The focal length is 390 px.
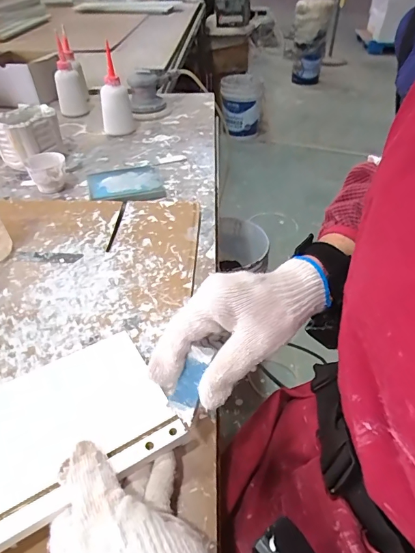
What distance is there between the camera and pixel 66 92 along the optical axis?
87.2cm

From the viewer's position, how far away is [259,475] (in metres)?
0.343

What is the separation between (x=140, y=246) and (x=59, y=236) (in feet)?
0.384

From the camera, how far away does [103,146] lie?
30.67 inches

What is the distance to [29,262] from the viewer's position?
0.497 meters

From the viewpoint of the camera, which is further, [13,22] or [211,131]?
[13,22]

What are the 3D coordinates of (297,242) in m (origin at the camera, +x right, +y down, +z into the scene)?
(0.455, -0.175, 1.963)

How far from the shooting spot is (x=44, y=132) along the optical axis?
2.236ft

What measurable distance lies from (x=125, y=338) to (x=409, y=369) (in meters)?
0.270

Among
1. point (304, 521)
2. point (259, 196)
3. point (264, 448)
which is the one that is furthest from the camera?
point (259, 196)

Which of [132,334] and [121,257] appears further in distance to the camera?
[121,257]

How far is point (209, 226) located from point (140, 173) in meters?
0.182

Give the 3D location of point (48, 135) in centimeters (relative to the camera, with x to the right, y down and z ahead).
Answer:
(-28.3, -25.0, 68.9)

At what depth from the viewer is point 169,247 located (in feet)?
1.695

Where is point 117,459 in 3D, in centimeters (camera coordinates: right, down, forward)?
(-6.5, 13.1, 27.8)

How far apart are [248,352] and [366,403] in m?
0.098

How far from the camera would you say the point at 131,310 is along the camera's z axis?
435 mm

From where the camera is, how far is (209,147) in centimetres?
77.7

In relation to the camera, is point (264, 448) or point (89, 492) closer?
point (89, 492)

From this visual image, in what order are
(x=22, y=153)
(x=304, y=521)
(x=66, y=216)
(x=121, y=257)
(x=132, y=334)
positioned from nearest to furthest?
(x=304, y=521) → (x=132, y=334) → (x=121, y=257) → (x=66, y=216) → (x=22, y=153)

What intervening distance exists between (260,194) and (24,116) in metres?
1.532

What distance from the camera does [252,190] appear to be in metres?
2.100

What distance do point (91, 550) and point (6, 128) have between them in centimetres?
63.4
